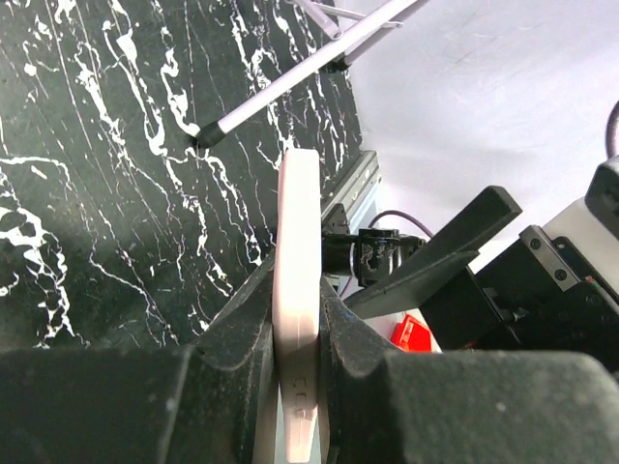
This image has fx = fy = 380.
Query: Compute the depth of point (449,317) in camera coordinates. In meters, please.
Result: About 0.240 m
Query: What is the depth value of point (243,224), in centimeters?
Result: About 42.5 cm
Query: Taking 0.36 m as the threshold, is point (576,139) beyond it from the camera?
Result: Yes
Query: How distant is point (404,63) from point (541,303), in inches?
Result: About 20.9 in
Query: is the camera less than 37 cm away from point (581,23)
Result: No
